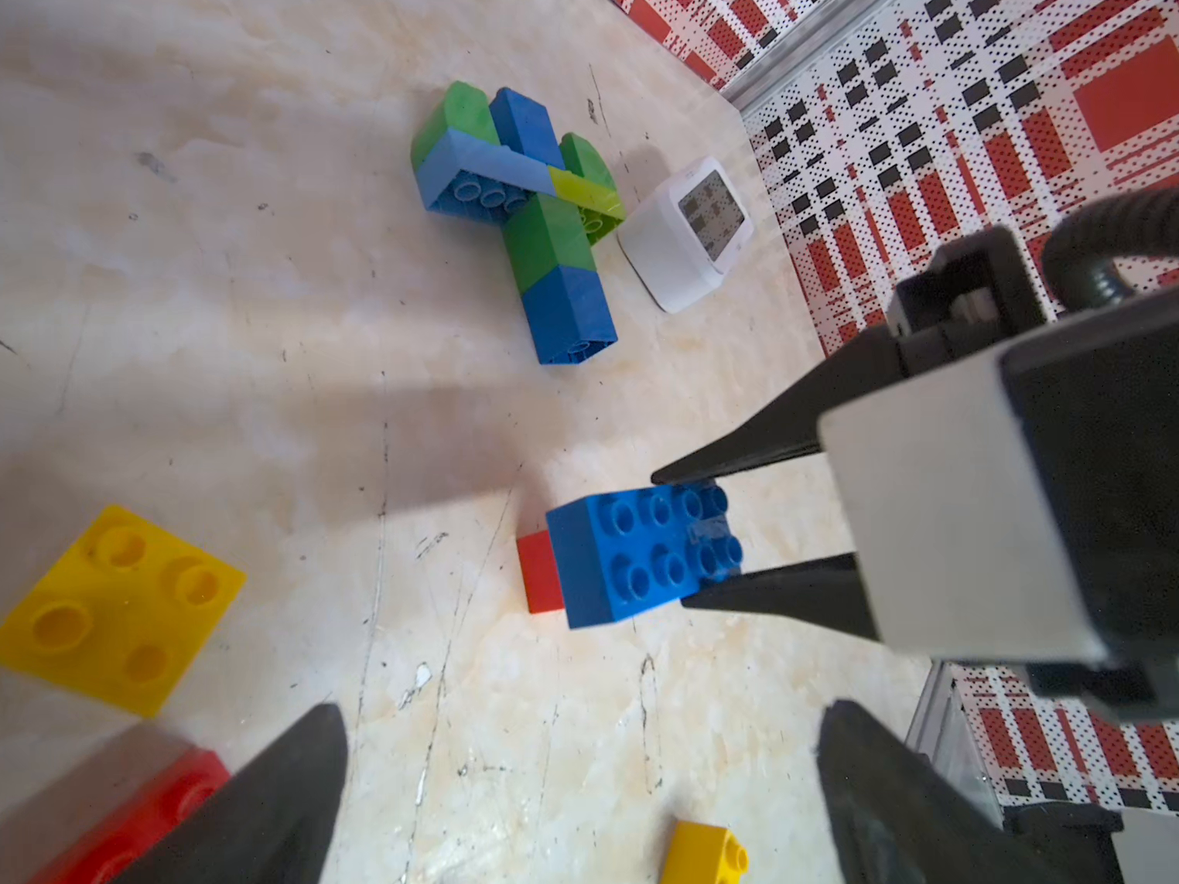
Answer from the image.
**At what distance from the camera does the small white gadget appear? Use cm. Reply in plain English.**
Roughly 35.4 cm from the viewpoint.

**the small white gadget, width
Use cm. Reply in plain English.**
Looks like 7.5 cm.

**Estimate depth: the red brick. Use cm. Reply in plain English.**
Roughly 22.8 cm.

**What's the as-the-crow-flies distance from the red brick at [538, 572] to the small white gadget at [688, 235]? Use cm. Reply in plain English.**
Close to 24.0 cm.

